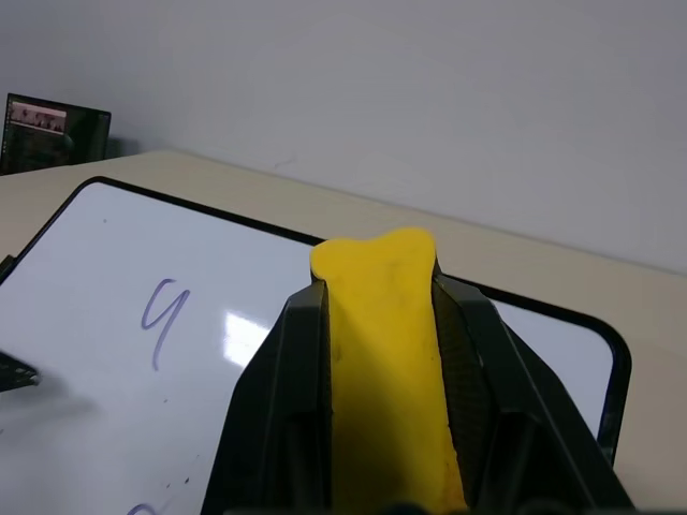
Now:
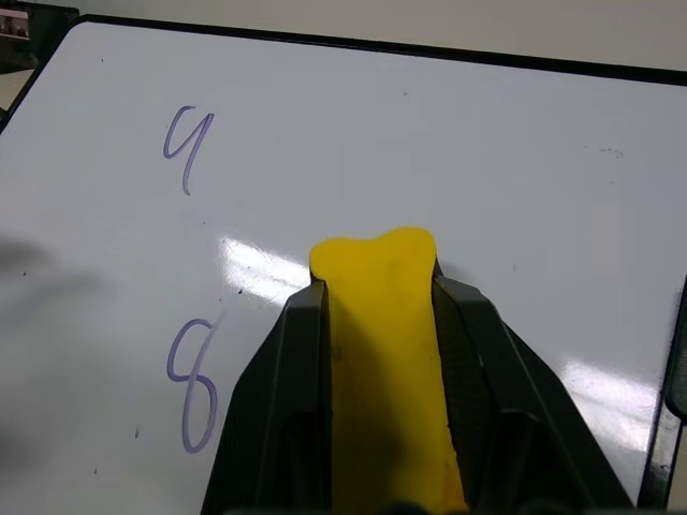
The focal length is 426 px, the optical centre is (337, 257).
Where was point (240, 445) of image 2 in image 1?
on the gripper
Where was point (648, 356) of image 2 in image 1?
out of view
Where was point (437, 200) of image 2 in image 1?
hidden
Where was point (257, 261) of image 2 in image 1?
hidden
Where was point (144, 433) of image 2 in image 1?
out of view
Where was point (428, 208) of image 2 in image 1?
hidden
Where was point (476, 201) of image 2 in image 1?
hidden
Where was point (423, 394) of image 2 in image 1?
moved
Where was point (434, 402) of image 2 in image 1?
moved
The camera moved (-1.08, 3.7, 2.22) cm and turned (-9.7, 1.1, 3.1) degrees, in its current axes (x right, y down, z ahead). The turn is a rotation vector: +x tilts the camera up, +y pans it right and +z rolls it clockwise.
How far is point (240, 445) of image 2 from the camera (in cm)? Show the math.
Same point in image 1: it moves with the camera, so can't triangulate
Estimated depth ≈ 6.0 cm
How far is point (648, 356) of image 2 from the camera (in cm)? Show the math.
Same point in image 1: out of view, so can't triangulate
Estimated depth ≈ 10.3 cm
